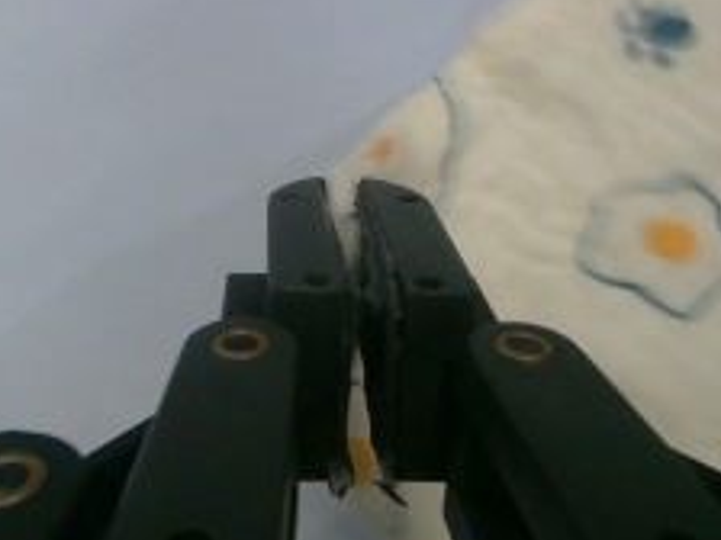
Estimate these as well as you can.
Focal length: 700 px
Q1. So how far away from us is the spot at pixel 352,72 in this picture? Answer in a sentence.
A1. The estimated depth of the spot at pixel 352,72 from the camera is 16.3 cm.

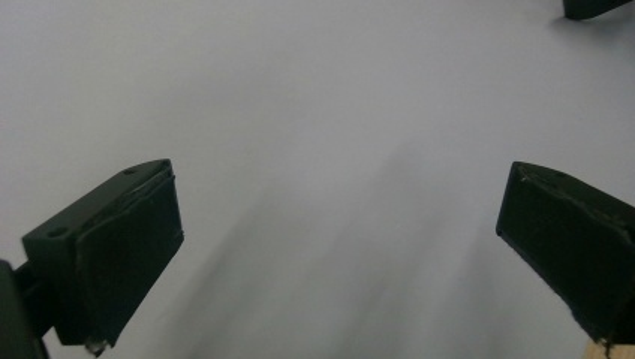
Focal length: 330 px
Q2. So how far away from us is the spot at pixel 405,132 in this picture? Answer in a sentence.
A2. The estimated depth of the spot at pixel 405,132 from the camera is 15.1 cm.

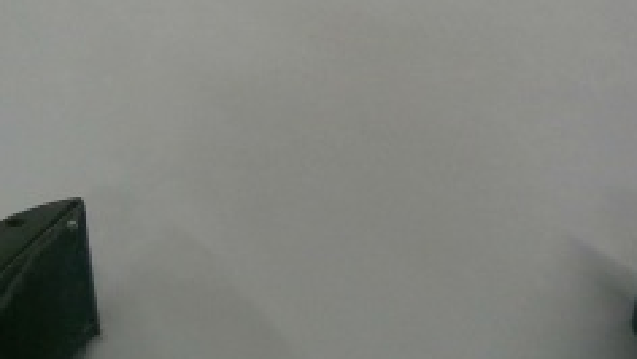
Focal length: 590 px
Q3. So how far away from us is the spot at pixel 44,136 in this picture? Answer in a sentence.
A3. The estimated depth of the spot at pixel 44,136 from the camera is 10.3 cm.

